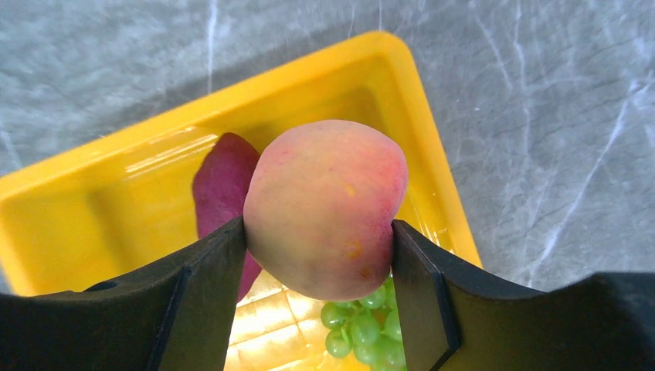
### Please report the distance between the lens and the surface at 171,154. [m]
0.233 metres.

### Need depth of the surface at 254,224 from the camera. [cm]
13.3 centimetres.

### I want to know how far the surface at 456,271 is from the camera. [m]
0.085 metres.

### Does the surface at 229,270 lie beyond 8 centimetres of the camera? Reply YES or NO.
YES.

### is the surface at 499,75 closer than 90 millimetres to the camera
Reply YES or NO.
NO.

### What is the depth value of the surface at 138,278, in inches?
3.2 inches.

